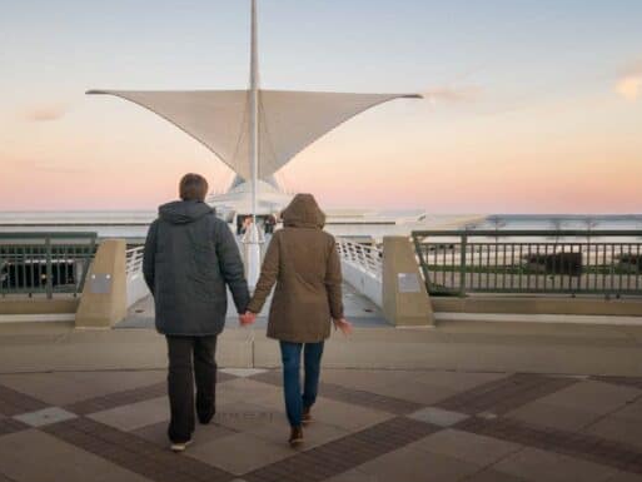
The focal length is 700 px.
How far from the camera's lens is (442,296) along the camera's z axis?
11472 mm

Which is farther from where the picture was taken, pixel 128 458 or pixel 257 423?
pixel 257 423

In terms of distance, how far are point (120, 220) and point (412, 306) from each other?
69755 millimetres

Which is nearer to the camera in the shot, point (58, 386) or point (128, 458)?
point (128, 458)

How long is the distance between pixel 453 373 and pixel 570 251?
479 centimetres

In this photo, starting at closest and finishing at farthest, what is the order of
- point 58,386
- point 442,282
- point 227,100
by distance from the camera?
point 58,386 → point 442,282 → point 227,100

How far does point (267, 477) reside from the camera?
183 inches

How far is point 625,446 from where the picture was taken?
5.51 meters

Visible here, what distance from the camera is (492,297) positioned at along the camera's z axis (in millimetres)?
11686

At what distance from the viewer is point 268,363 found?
7906 millimetres

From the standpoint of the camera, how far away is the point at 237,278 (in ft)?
16.9

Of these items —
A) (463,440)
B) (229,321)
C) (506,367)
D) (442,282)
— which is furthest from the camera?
(442,282)

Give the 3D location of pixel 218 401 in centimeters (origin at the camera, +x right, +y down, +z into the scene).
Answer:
(-95, 147, 642)

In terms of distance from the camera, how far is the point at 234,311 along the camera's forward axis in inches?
460

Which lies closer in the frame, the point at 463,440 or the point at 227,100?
the point at 463,440

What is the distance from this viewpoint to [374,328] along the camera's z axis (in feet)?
33.1

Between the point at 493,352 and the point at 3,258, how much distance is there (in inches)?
300

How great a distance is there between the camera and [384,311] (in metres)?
11.1

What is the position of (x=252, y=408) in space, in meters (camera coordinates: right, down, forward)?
(-0.61, 1.48, 6.22)

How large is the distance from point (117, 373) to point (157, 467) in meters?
2.74

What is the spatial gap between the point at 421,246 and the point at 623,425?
573 centimetres

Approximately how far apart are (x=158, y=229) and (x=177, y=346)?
881 millimetres

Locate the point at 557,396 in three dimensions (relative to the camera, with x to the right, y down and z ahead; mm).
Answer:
(2194, 1443, 6847)
